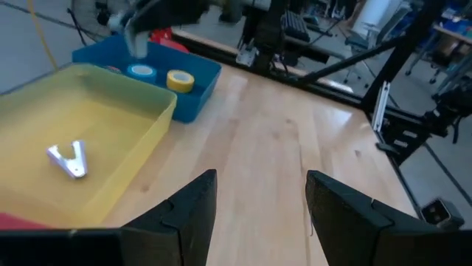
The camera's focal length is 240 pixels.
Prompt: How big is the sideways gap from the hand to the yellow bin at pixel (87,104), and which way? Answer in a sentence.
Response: To be in line with the yellow bin at pixel (87,104), the fingertips should slide 29 cm to the left.

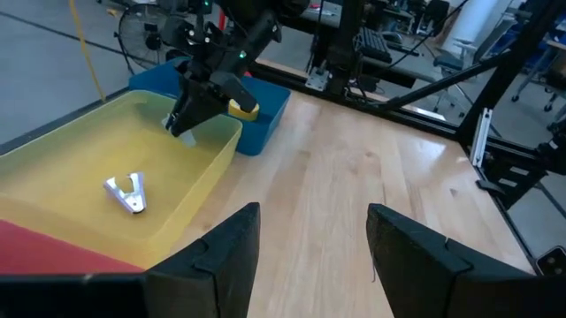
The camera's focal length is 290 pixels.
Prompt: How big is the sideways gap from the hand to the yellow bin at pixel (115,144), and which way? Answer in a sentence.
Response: To be in line with the yellow bin at pixel (115,144), the fingertips should slide 27 cm to the left.

